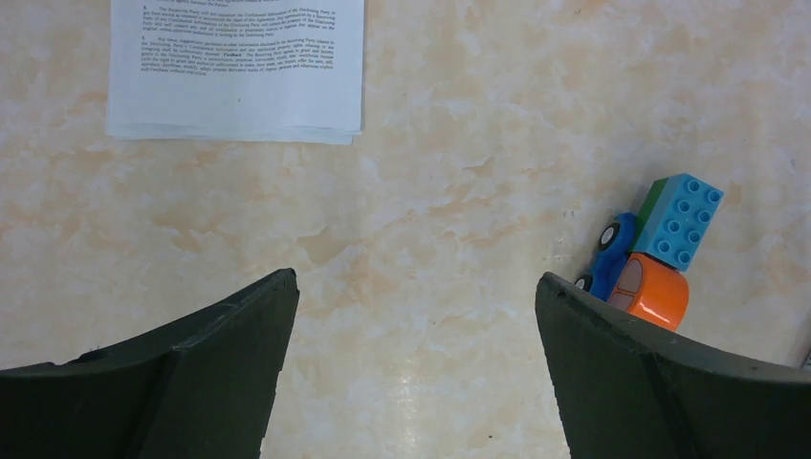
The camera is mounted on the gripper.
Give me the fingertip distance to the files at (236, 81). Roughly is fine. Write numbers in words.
twenty-eight centimetres

